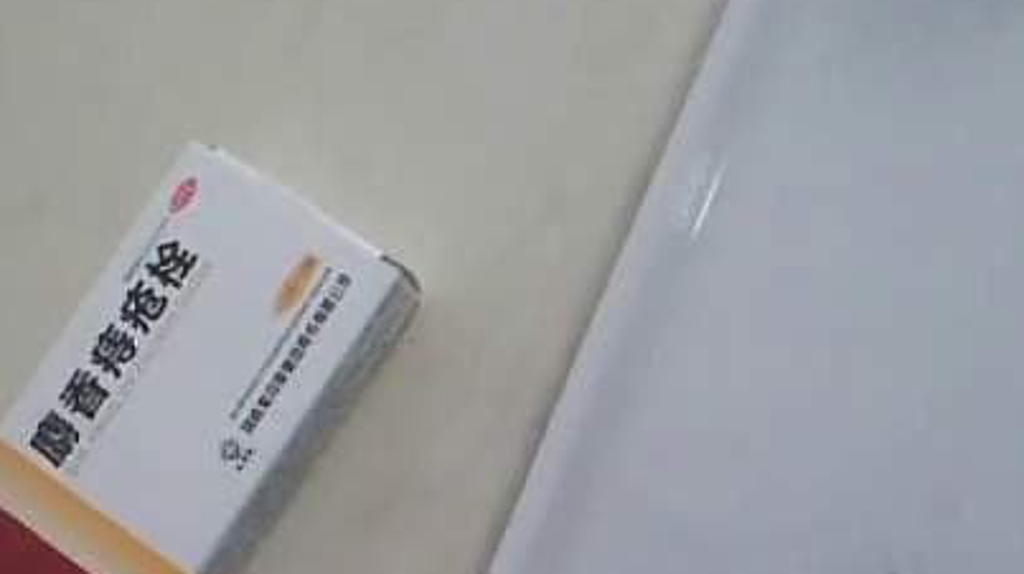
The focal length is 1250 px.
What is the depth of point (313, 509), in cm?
30.1
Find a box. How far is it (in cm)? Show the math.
Location: (163, 433)
Edge pixels: (41, 363), (276, 519)
Size in pixels = sqrt((276 - 41)^2 + (519 - 363)^2) = 282 px
Physical size: about 6.4 cm
Distance from the camera = focal length * physical size / size in pixels = 1250 * 6.4 / 282 = 28.4 cm
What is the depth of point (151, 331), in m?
0.28
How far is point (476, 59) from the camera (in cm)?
30.8
